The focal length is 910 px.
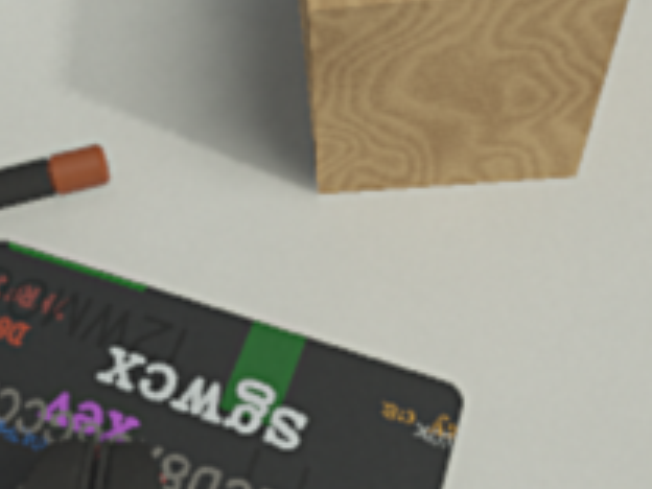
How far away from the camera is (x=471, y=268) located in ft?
0.52

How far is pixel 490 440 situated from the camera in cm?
14.3

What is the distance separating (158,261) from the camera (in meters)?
0.16

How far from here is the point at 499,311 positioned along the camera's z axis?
0.15 meters

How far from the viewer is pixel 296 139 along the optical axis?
0.17m
